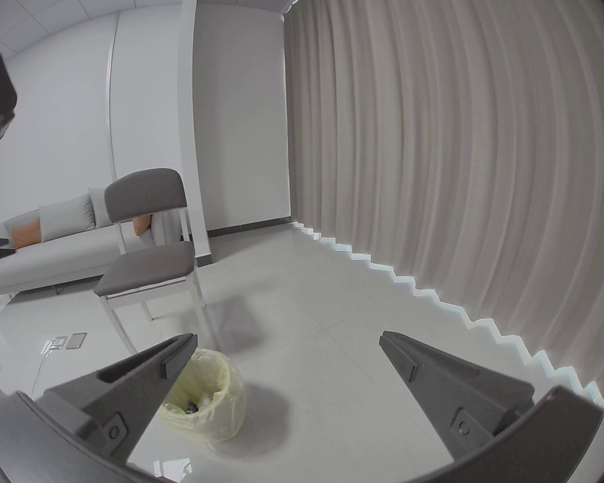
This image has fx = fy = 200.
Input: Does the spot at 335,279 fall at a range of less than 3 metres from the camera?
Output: yes
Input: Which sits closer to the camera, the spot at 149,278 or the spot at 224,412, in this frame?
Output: the spot at 224,412
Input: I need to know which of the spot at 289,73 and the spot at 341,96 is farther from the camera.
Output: the spot at 289,73
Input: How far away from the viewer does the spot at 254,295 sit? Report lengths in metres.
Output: 1.18 metres
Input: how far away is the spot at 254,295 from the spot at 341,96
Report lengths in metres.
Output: 1.67 metres
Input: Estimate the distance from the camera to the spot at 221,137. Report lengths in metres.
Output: 1.91 metres
